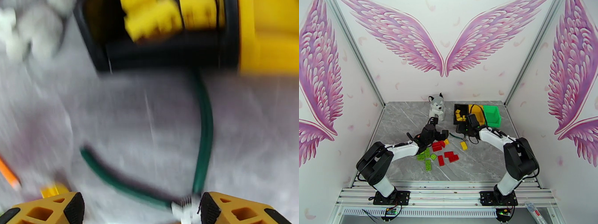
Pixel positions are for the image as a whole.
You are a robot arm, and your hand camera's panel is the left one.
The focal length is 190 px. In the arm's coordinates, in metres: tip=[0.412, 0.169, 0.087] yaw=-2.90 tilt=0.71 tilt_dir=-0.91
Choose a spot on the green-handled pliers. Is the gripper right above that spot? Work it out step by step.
Green-handled pliers: pixel (204, 138)
Going straight down, the gripper lands at: (171, 175)
Offset right in the picture ≈ 0.030 m
Offset up in the picture ≈ 0.033 m
Picture right, in the arm's axes = (cos(yaw), sin(yaw)) = (cos(-2.90), sin(-2.90)) = (-0.971, -0.239)
Picture up, in the arm's axes = (-sin(yaw), cos(yaw)) = (0.239, -0.971)
Move = offset right · picture right + offset up · picture up = 0.030 · (-0.971, -0.239) + 0.033 · (0.239, -0.971) = (-0.021, -0.039) m
Goal = tip + move = (0.412, 0.169) + (-0.021, -0.039) = (0.391, 0.130) m
Length of the move = √((-0.021)² + (-0.039)²) = 0.044 m
Lined up (within 0.02 m)? 0.044 ≥ 0.02, so no
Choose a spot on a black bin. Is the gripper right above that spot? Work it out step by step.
Black bin: pixel (162, 52)
Going straight down, the gripper lands at: (171, 175)
Offset right in the picture ≈ 0.004 m
Offset up in the picture ≈ 0.098 m
Picture right, in the arm's axes = (cos(yaw), sin(yaw)) = (cos(-2.90), sin(-2.90)) = (-0.971, -0.239)
Picture up, in the arm's axes = (-sin(yaw), cos(yaw)) = (0.239, -0.971)
Move = offset right · picture right + offset up · picture up = 0.004 · (-0.971, -0.239) + 0.098 · (0.239, -0.971) = (0.020, -0.096) m
Goal = tip + move = (0.412, 0.169) + (0.020, -0.096) = (0.432, 0.073) m
Length of the move = √(0.020² + (-0.096)²) = 0.098 m
Lined up (within 0.02 m)? 0.098 ≥ 0.02, so no
